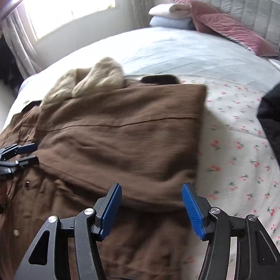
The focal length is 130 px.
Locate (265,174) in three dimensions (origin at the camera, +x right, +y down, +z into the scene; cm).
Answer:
(19.0, 4.8, 13.0)

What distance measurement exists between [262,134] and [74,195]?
1.105 ft

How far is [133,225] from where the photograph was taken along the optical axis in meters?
0.129

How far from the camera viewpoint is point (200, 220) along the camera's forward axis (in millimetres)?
62

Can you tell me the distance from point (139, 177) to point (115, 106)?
0.450 ft

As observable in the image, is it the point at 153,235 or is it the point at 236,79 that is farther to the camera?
the point at 236,79

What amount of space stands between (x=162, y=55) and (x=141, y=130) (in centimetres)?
41.7

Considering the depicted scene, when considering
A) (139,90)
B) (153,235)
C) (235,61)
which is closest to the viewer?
(153,235)

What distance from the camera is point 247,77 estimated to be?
0.976 ft

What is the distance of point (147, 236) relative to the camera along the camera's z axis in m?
0.120

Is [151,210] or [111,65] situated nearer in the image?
[151,210]

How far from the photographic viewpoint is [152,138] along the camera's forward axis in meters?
0.175

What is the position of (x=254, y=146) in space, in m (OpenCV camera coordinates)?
(0.190, 0.006, 0.160)

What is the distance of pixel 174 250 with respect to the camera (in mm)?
102

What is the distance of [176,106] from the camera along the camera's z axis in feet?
0.608

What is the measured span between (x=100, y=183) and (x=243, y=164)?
20.2 centimetres

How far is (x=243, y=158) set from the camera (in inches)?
6.06
